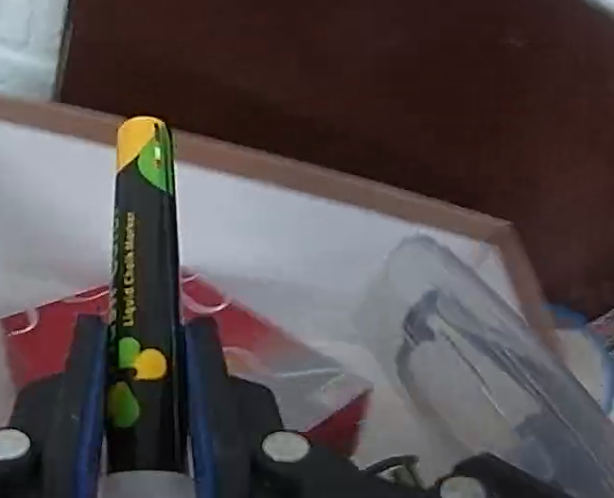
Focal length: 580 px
For this image, determine the depth of the black chalk marker. Answer in mm. No need to be exact. Spell it out. one hundred two millimetres
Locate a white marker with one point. no white marker in view
is the red packet @ <299, 374> further away than 490 millimetres from cam
Return a boolean. false
The point at <74, 156> from the point at <336, 335>, distance (mm)? No need to be exact. Spell it out. one hundred seventy-eight millimetres
